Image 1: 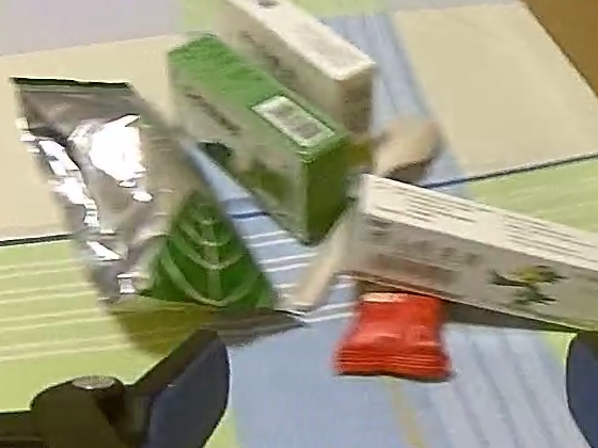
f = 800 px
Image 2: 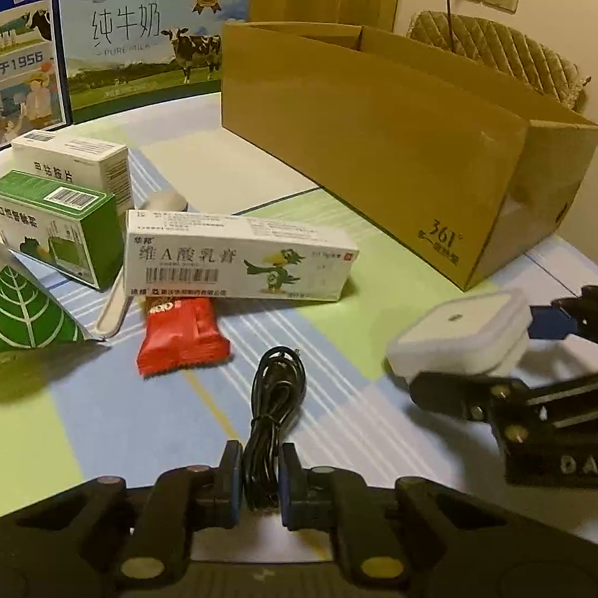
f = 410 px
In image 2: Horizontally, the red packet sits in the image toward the left.
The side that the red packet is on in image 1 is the right.
